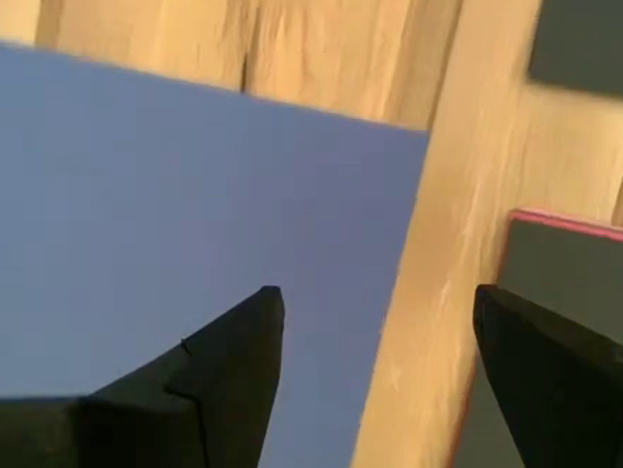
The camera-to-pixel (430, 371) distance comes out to 16.8 cm.
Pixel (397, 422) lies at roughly 17.2 cm from the camera.
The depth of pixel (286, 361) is 17.4 cm.
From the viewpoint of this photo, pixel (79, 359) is 18.4 cm away.
